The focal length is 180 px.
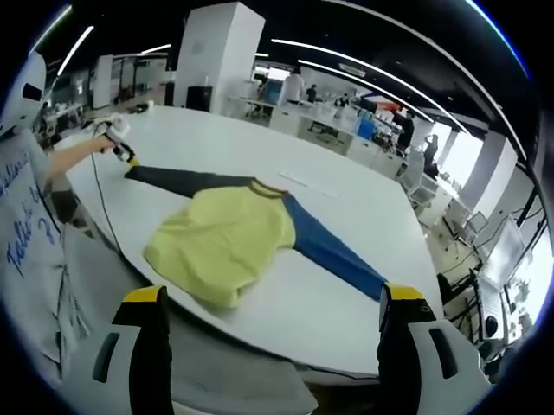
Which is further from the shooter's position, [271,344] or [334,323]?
[334,323]

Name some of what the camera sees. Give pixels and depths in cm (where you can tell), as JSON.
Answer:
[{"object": "white table", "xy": [346, 216], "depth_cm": 59.6}, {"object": "thin cable", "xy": [103, 202]}, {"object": "white pillar", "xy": [216, 52]}]

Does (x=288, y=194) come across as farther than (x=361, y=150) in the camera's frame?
No

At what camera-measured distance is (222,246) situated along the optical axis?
1.266 ft

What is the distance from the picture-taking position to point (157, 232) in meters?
0.356

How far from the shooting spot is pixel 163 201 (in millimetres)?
445

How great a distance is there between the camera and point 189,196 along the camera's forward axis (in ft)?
1.602

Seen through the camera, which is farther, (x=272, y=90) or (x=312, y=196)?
(x=272, y=90)

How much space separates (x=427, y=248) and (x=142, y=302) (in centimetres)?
88.4

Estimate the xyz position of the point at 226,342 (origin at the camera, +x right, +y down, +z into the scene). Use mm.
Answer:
(-80, 225, 239)

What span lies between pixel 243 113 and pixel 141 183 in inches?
134.53

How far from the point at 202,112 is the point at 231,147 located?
76.6cm

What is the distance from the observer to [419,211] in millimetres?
2008

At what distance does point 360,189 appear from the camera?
0.792 m

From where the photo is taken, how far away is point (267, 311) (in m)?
0.301

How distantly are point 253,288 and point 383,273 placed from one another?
0.363 m

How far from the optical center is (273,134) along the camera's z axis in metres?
1.107

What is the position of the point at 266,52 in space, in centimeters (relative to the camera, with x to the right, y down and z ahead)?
(-27.3, -540.5, 463.2)
